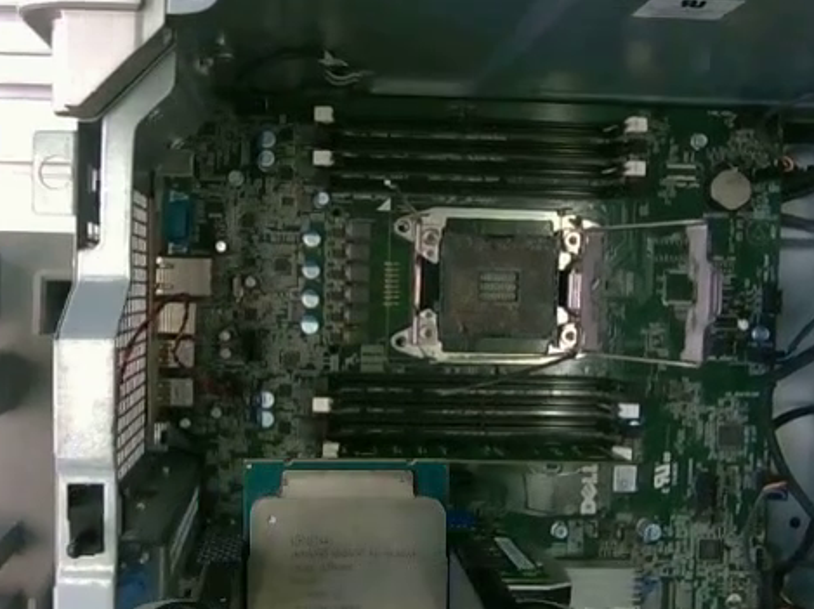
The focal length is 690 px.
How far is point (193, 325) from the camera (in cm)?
30.9
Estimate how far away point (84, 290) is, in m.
0.20
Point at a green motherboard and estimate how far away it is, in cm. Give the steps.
Position in the image: (533, 304)
Endpoints: (159, 336), (770, 377)
Size in the image = √((770 - 159)² + (377 - 336)²) = 612 px
True size ≈ 30.6 cm
Depth = focal length × true size / size in the image = 690 × 30.6 / 612 = 34.5 cm
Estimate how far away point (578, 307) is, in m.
0.33
